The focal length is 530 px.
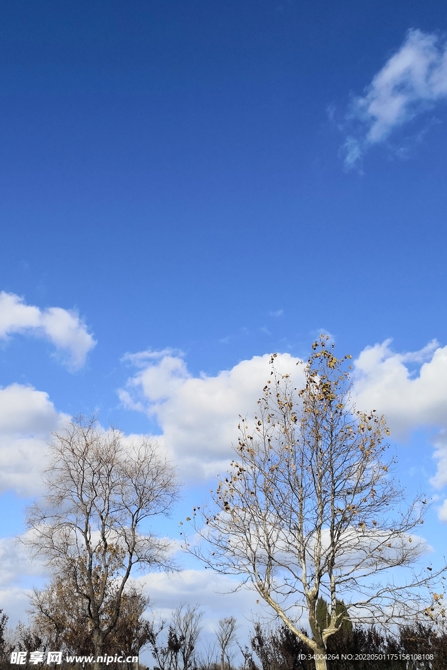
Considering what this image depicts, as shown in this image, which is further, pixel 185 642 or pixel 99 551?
pixel 185 642

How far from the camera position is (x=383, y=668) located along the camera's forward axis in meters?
20.8

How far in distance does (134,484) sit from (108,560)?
471 cm

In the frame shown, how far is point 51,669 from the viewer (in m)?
25.9

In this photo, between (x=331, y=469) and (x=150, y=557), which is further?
(x=150, y=557)

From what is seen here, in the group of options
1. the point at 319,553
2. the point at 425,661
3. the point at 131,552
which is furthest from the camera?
the point at 131,552

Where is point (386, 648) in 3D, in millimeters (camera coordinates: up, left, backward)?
(-13549, -7036, -22953)

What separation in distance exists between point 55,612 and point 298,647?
20.3 metres

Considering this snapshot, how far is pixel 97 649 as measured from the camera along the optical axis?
21.7 metres

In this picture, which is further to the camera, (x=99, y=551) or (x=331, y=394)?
(x=99, y=551)

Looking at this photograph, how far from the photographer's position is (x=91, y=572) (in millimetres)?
22516

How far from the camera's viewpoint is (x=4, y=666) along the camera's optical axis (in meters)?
26.7

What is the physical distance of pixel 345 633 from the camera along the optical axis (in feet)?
74.9

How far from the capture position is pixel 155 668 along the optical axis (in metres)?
27.6

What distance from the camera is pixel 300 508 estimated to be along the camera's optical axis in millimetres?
16156

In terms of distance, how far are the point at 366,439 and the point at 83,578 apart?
15769mm

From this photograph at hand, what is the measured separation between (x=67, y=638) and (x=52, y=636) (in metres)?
6.78

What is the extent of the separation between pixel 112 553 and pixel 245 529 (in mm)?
16373

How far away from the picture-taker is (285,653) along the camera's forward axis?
70.4ft

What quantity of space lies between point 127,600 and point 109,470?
13641 millimetres

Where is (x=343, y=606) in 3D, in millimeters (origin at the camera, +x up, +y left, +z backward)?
(-8100, -3587, -15836)

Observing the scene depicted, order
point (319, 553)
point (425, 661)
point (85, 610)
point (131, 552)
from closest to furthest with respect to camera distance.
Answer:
point (319, 553) → point (425, 661) → point (131, 552) → point (85, 610)

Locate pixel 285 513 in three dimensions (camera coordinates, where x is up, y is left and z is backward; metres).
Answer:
(-5.47, -1.89, -16.30)
